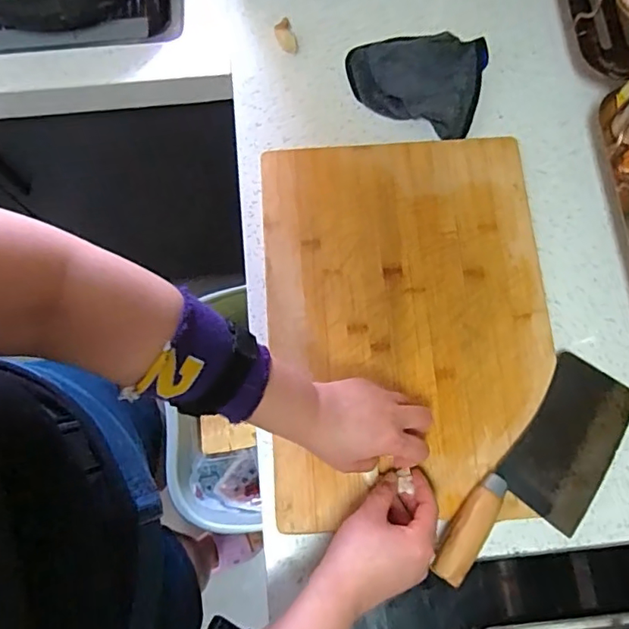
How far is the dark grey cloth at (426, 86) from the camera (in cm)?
63.1
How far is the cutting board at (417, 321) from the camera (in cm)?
56.4
